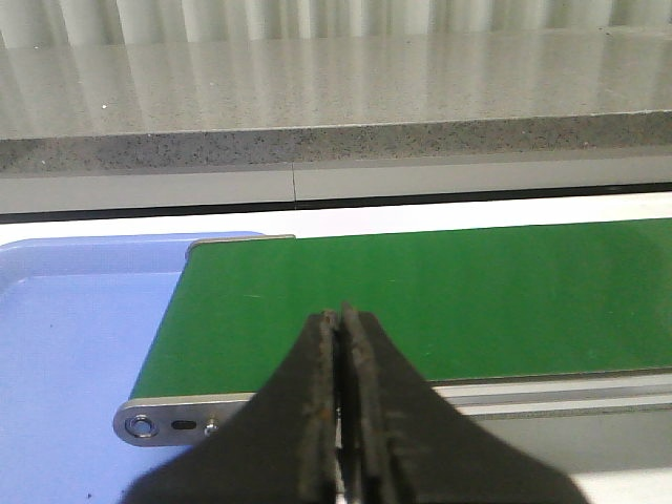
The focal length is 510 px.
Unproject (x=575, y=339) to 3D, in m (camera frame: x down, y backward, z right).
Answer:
(0.058, -0.273, 0.126)

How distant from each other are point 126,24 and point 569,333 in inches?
40.15

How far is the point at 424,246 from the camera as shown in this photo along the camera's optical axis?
36.3 centimetres

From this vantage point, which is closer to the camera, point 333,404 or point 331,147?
point 333,404

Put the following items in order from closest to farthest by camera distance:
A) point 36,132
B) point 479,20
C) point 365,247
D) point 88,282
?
point 365,247
point 88,282
point 36,132
point 479,20

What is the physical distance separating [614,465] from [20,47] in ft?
3.920

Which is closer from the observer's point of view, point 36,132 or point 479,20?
point 36,132

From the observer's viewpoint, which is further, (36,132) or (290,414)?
(36,132)

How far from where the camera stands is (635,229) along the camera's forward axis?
37.1cm

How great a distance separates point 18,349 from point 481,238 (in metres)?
0.346

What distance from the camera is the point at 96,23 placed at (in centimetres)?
102.2

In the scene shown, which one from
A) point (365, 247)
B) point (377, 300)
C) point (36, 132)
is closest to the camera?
point (377, 300)

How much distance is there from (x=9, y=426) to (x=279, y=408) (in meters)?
0.324

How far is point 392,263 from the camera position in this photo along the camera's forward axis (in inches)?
13.65

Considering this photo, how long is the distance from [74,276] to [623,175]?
0.578 m

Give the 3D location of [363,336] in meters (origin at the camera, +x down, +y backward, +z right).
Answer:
(0.021, -0.102, 0.005)

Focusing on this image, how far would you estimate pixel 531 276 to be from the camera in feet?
1.065

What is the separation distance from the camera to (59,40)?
104.3cm

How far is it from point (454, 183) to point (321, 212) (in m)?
0.152

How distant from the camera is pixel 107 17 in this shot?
102.2 cm

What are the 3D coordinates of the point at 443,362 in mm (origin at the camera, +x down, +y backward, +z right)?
(68, -261, 54)

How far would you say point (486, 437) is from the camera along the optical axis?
6.8cm

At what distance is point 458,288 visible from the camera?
0.318 m
